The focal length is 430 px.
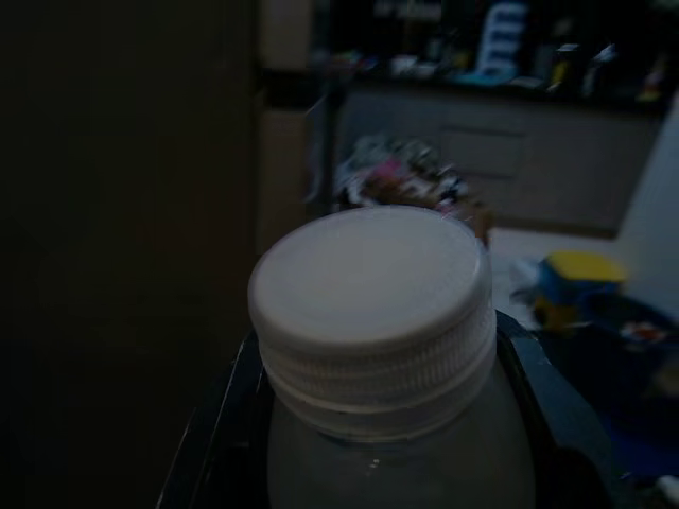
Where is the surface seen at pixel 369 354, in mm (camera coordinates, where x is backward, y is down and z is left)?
(-55, 14, -4)

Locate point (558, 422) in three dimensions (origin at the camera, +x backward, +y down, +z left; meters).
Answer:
(-0.061, 0.024, -0.031)

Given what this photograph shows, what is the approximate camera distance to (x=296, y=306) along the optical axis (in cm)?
6.3

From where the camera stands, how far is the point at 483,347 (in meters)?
0.063

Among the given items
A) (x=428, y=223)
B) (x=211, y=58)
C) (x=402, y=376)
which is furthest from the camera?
(x=211, y=58)

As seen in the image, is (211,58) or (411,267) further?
(211,58)

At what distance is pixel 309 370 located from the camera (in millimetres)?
61

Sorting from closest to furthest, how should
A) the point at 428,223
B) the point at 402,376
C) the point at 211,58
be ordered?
the point at 402,376 < the point at 428,223 < the point at 211,58

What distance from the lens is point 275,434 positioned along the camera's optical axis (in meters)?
0.069

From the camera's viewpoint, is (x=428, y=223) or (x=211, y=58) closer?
(x=428, y=223)

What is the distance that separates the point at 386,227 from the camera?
0.075m

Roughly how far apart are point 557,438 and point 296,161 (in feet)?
1.520

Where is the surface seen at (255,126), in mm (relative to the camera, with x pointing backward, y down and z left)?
(-477, -135, 94)

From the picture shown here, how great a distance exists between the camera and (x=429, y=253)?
0.227 ft

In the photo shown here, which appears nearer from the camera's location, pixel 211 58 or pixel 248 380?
pixel 248 380

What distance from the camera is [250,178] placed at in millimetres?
504

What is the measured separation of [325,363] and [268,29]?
0.451m

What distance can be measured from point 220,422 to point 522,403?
0.152 feet

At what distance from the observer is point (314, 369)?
0.060 meters

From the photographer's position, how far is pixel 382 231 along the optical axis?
75 mm

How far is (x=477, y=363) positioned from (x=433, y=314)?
0.040 feet
